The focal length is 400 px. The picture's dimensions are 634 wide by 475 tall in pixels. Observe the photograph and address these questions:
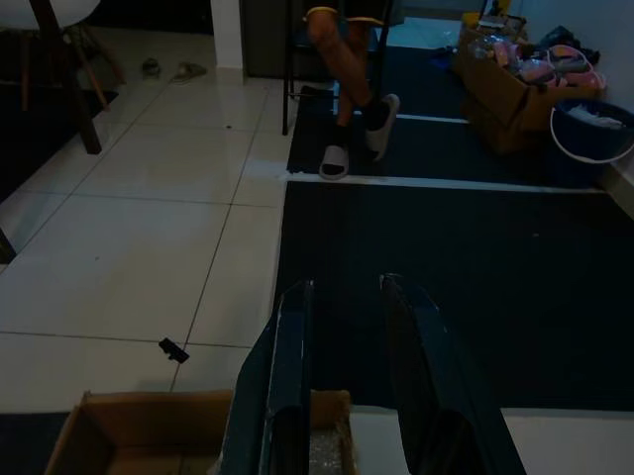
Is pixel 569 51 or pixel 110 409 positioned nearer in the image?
pixel 110 409

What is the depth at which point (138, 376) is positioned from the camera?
88.4 cm

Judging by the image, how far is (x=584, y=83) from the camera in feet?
5.071

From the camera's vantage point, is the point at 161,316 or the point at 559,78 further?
the point at 559,78

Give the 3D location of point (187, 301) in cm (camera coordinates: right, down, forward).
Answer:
(-32.6, 17.5, 103.8)

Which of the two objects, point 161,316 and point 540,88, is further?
point 540,88

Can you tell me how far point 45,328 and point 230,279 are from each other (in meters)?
0.442

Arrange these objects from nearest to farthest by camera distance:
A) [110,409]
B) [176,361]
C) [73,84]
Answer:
[110,409] → [176,361] → [73,84]

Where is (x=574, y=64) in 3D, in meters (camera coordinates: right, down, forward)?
(0.992, -0.645, 1.559)

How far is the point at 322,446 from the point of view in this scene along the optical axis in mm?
733

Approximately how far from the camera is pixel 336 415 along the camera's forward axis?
28.24 inches

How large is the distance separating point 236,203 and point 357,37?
0.691 m

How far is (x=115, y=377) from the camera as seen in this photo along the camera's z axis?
881mm

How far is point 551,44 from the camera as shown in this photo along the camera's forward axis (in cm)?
173.5

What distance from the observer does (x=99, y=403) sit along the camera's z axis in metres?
0.657

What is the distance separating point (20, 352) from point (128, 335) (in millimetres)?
225

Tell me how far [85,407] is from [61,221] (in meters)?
0.779

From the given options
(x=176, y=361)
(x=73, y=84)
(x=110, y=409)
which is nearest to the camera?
(x=110, y=409)

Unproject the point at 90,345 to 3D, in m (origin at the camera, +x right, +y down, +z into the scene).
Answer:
(-0.516, 0.260, 0.933)

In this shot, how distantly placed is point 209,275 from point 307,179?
1.801 feet

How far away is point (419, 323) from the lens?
0.080m

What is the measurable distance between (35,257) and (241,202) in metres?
0.600

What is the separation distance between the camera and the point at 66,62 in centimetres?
131.9
